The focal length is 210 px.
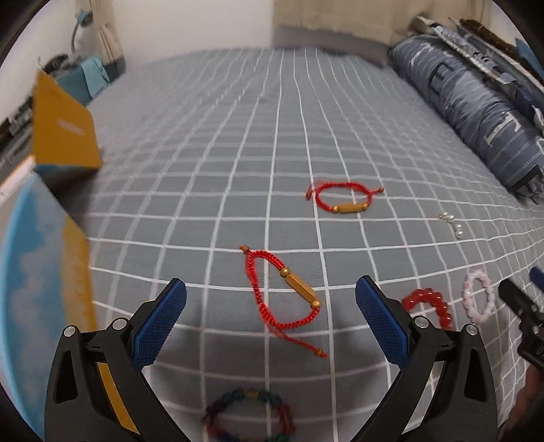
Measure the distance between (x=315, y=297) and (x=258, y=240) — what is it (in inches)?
2.91

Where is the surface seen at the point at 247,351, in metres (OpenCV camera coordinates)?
(-0.018, 0.097, 0.136)

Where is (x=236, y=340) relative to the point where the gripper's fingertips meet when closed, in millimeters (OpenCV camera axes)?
(-26, 55, 10)

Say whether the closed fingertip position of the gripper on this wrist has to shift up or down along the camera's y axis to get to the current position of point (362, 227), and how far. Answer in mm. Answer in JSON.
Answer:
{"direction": "up", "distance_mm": 31}

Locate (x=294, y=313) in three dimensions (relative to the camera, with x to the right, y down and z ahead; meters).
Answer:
(0.019, 0.071, 0.153)

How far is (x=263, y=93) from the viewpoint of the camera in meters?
0.467

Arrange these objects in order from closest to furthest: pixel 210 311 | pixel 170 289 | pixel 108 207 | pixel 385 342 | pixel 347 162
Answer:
pixel 385 342 < pixel 170 289 < pixel 210 311 < pixel 108 207 < pixel 347 162

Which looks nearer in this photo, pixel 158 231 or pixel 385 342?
pixel 385 342

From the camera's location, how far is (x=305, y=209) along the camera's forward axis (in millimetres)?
219

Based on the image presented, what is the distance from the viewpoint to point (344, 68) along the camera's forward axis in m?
0.628

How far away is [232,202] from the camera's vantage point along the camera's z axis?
225 mm

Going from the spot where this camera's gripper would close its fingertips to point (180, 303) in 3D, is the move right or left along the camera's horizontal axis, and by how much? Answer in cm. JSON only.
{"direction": "left", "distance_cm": 4.9}

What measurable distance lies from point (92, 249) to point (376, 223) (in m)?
0.331

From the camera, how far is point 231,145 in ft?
0.996

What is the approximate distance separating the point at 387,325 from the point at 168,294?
10.0 centimetres

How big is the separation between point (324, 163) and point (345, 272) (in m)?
0.163

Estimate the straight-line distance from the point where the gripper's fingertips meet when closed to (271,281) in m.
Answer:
0.041

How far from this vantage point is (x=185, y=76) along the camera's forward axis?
1.934 ft

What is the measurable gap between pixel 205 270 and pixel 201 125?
301 millimetres

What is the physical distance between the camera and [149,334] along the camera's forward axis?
65 mm

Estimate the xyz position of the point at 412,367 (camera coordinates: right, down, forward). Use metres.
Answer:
(0.043, 0.044, 0.041)

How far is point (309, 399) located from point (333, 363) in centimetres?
3.4

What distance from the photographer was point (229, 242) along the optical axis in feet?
0.631

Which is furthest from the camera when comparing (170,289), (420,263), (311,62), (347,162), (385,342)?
(311,62)

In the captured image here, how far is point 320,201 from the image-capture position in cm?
22.2

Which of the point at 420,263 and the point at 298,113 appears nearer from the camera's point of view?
the point at 420,263
